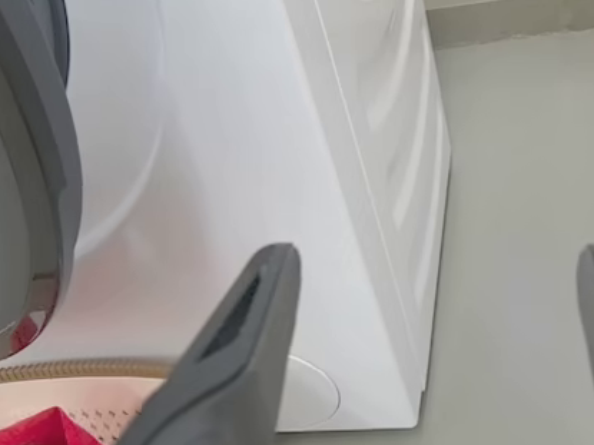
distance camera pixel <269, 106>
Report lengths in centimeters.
42.4 cm.
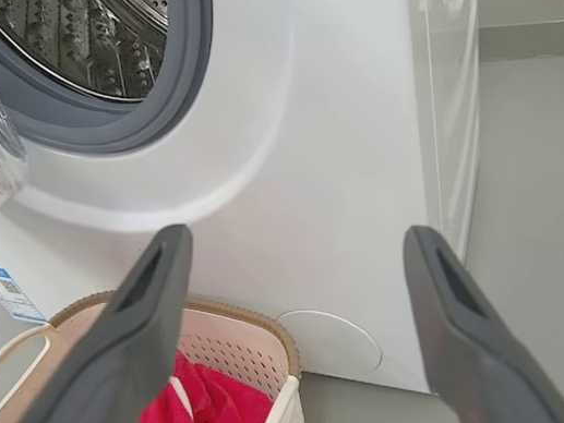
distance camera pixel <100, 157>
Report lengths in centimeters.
51.0 cm.
